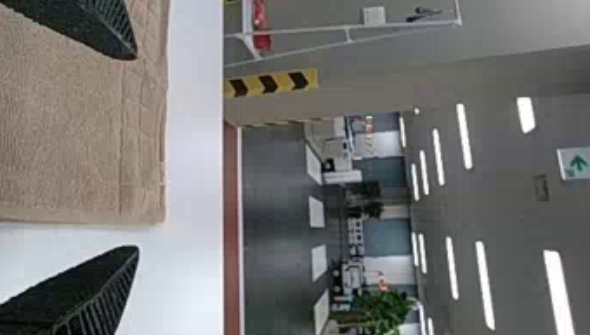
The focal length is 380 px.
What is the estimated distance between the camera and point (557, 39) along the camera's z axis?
1.972 meters

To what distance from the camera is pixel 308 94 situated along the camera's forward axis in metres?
2.411

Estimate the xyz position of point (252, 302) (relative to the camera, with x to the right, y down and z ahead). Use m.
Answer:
(-0.382, 1.201, 3.388)

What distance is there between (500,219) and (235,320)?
148.07 inches

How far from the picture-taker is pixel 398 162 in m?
13.692

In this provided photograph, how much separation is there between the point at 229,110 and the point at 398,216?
11737 millimetres

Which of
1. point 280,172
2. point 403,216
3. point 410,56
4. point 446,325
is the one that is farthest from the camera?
point 403,216

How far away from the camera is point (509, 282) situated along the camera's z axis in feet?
15.866

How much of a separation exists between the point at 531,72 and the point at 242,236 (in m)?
2.404

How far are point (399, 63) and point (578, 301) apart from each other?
269.2 cm

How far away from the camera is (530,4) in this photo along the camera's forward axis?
2.029 metres

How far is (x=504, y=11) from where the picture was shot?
2.050 m

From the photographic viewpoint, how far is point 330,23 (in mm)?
2262

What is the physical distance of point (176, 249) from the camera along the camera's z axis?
478 millimetres

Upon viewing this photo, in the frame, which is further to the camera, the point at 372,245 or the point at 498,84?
the point at 372,245

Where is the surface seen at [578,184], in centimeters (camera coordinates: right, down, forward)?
(226.3, 13.7, 304.3)

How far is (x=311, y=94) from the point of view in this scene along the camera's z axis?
7.922ft

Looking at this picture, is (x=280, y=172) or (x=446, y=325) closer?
(x=280, y=172)

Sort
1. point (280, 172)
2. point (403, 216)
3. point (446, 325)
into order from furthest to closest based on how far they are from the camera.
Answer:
point (403, 216) → point (446, 325) → point (280, 172)

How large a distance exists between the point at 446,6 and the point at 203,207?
6.933ft

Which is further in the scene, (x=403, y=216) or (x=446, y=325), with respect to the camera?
(x=403, y=216)

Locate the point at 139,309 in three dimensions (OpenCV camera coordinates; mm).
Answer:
(-163, 149, 396)

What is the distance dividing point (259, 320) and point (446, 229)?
6.174 m
